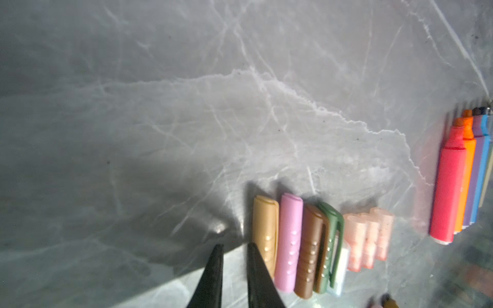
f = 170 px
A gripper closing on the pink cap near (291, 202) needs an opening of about 0.013 metres.
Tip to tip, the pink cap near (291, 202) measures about 0.047 metres.
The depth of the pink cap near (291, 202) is 0.098 metres.
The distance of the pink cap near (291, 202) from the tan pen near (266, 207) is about 0.017 metres.
